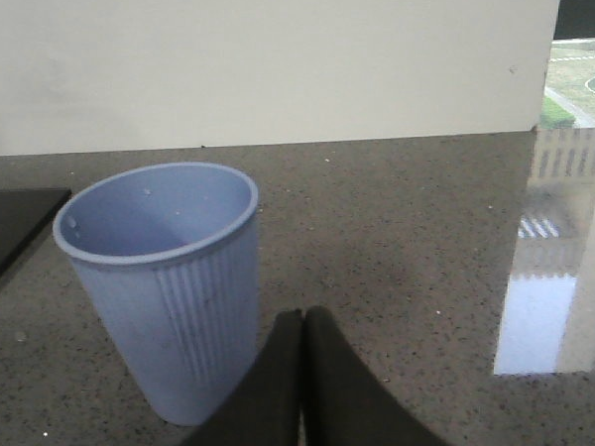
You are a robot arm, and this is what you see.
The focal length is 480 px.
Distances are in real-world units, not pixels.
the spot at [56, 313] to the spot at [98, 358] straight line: 0.06 metres
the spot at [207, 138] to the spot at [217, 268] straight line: 0.38 metres
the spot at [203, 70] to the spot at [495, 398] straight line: 0.41 metres
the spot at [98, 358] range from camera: 0.28 metres
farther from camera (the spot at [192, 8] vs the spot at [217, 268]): the spot at [192, 8]
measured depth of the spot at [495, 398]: 0.24 metres
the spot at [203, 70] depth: 0.50 metres
